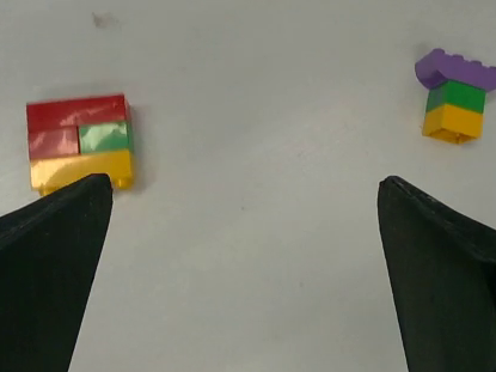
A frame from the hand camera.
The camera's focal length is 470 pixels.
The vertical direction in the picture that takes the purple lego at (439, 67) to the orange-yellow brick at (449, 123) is down.
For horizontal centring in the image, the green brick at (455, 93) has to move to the left.
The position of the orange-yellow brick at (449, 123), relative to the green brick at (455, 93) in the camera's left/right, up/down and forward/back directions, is 0.007 metres to the left, 0.022 metres down and 0.006 metres back.
